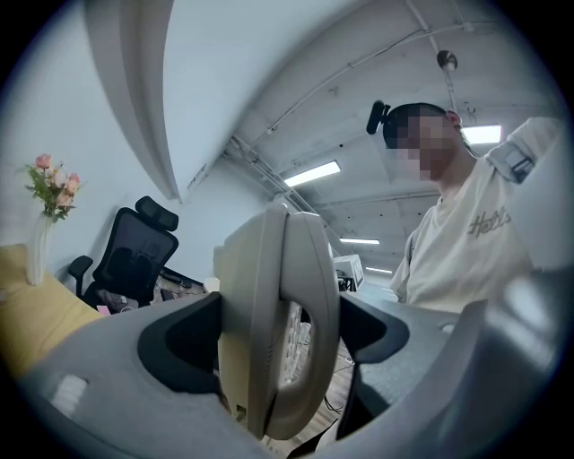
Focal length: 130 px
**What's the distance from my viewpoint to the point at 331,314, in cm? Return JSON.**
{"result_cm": 7.4}

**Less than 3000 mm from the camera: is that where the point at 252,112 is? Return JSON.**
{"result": true}

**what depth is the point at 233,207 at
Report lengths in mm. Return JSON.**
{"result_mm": 3274}

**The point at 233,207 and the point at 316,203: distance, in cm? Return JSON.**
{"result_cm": 238.0}

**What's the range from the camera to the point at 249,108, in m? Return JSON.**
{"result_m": 1.701}

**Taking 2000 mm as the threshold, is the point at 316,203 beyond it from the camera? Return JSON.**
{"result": true}

